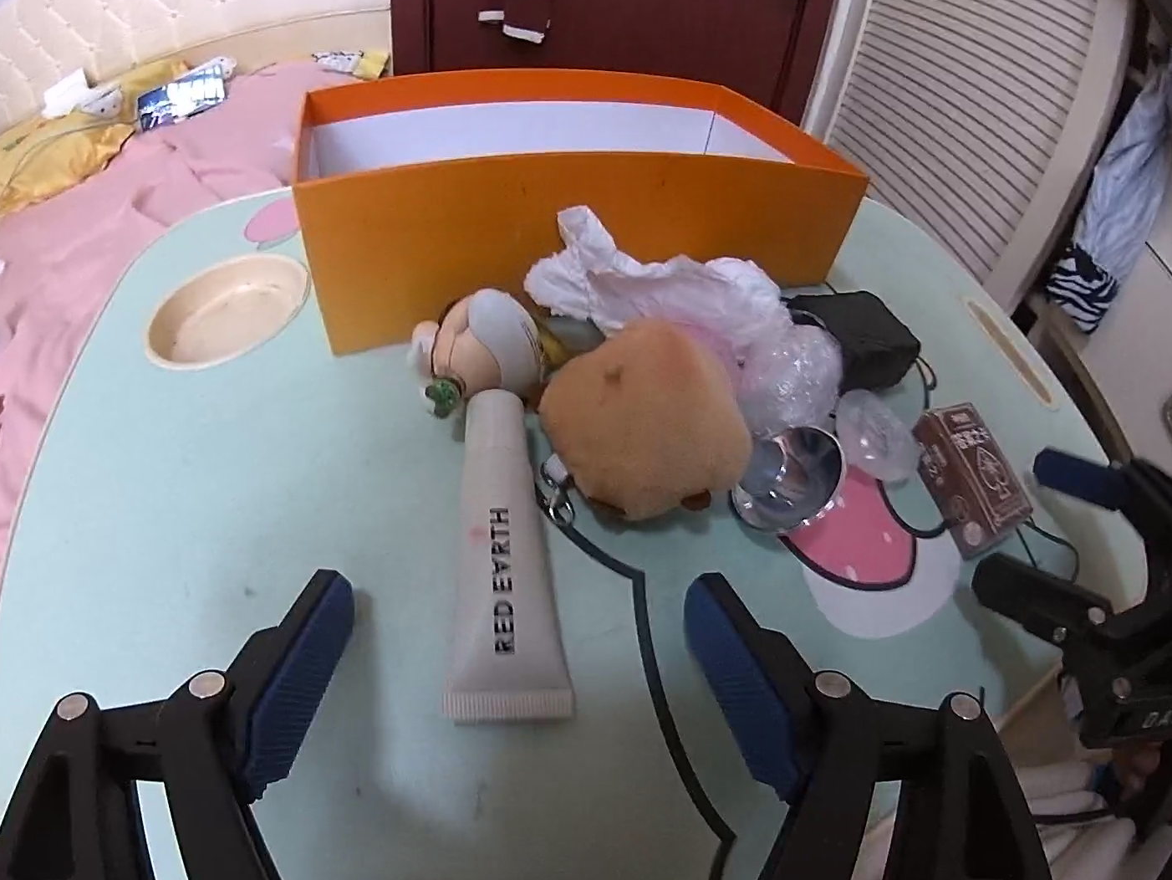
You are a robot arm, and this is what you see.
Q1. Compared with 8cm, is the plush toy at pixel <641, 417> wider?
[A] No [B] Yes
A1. [A] No

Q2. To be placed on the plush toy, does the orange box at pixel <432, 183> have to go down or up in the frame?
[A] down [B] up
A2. [A] down

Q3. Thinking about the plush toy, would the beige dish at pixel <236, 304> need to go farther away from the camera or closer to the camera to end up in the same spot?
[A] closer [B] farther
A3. [A] closer

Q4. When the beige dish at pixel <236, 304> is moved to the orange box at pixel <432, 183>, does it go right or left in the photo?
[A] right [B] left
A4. [A] right

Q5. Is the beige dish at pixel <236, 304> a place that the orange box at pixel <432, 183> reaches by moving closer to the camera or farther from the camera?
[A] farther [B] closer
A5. [A] farther

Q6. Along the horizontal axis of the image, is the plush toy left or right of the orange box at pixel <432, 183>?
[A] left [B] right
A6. [B] right

